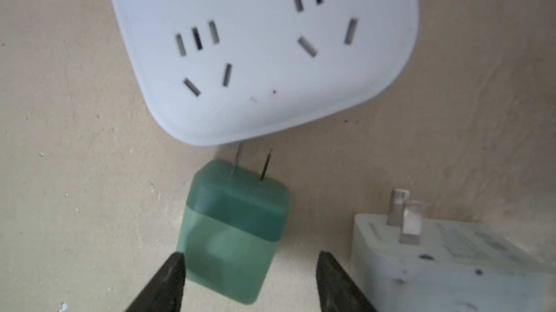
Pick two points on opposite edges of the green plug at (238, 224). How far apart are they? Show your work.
True span ≈ 4.0 cm
Edge pixels: (184, 208), (280, 237)
Span in pixels = √((280 − 184)² + (237 − 208)²) = 100 px
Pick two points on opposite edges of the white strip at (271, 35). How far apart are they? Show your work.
True span ≈ 9.9 cm
Edge pixels: (122, 35), (417, 35)
Span in pixels = 417 − 122 = 295 px
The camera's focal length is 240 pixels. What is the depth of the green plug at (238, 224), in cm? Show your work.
Distance = focal length × true span ÷ span in pixels = 240 × 4.0 ÷ 100 = 9.6 cm
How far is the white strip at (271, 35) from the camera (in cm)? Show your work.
Distance = focal length × true span ÷ span in pixels = 240 × 9.9 ÷ 295 = 8.1 cm
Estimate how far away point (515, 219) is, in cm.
10.1
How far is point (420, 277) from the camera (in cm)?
8.1
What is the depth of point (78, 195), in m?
0.138
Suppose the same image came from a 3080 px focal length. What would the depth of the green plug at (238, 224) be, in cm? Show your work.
Distance = focal length × true span ÷ span in pixels = 3080 × 4.0 ÷ 100 = 123.2 cm
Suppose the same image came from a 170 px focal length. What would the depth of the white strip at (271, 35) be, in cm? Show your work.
Distance = focal length × true span ÷ span in pixels = 170 × 9.9 ÷ 295 = 5.7 cm
